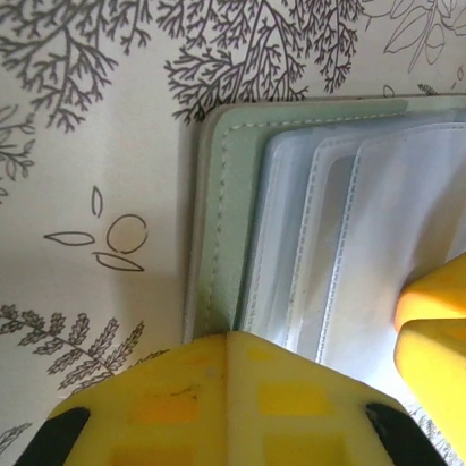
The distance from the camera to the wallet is 9.8 centimeters.
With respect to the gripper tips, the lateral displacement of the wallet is 2.3 centimeters to the right.
